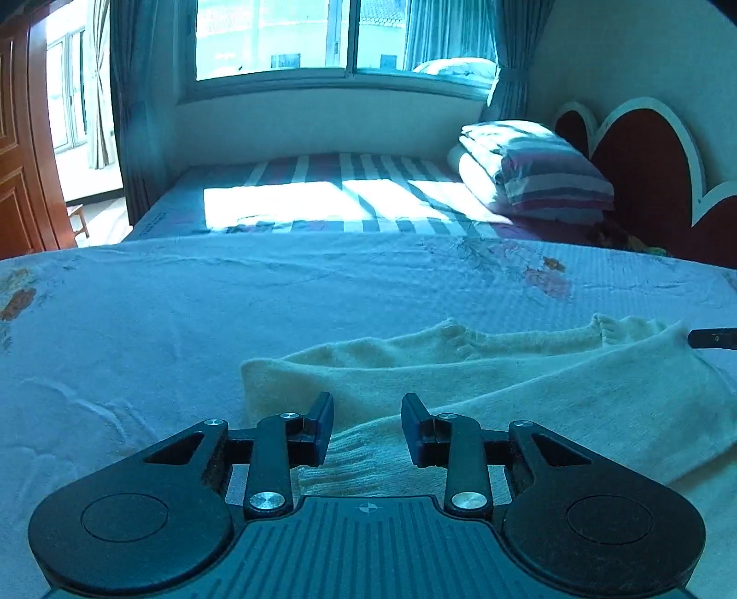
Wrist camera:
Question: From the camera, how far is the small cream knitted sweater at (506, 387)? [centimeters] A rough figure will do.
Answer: 20 cm.

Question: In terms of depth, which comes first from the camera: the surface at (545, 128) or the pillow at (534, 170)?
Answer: The pillow at (534, 170).

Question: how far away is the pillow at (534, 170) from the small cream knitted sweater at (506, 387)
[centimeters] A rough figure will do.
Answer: 111 cm.

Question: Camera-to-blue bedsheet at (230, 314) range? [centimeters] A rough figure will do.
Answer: 25 cm.

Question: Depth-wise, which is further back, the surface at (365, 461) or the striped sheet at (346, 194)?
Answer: The striped sheet at (346, 194).

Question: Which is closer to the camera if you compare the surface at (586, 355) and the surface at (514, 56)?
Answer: The surface at (586, 355).

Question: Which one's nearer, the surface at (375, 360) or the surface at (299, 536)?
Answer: The surface at (299, 536).

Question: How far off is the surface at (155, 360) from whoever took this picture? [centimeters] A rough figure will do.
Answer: 20 cm.

